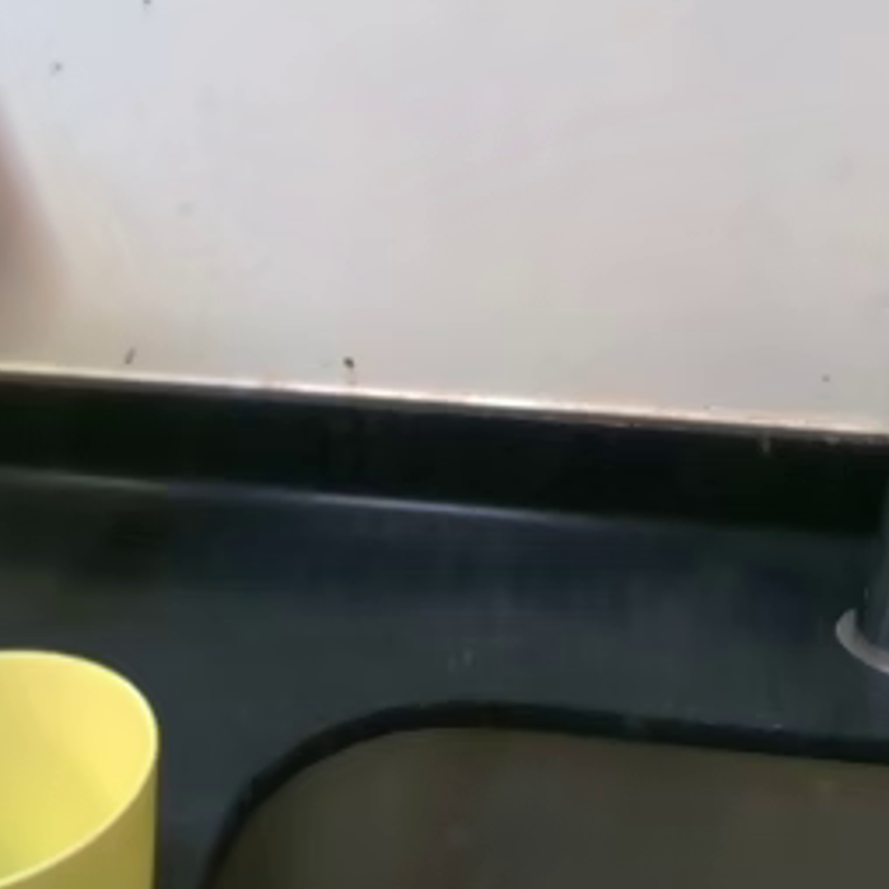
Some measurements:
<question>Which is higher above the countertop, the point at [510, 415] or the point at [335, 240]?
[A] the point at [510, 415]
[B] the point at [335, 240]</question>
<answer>B</answer>
